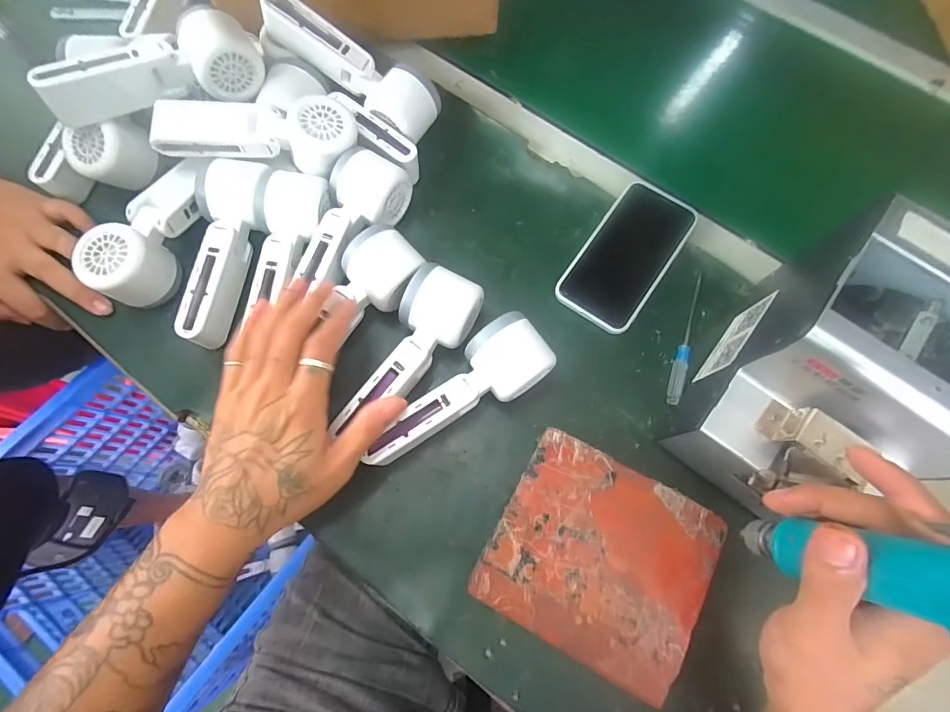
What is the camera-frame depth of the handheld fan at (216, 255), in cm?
38.3
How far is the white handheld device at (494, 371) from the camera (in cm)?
36.1
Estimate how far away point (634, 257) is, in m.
0.410
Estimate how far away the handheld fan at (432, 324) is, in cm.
36.5
